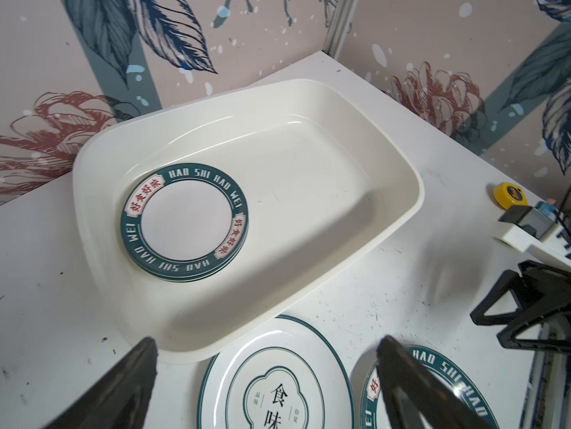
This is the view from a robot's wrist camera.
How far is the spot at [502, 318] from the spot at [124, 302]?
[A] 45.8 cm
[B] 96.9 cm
[A] 45.8 cm
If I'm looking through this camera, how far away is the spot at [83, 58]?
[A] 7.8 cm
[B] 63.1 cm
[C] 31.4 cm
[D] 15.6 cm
[C] 31.4 cm
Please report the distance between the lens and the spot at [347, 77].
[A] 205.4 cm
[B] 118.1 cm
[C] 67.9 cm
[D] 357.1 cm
[C] 67.9 cm
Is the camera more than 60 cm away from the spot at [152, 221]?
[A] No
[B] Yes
[A] No
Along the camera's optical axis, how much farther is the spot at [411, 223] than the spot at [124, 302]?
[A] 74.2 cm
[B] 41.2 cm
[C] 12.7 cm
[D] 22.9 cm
[D] 22.9 cm
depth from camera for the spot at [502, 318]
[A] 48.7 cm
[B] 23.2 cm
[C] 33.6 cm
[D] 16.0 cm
[C] 33.6 cm
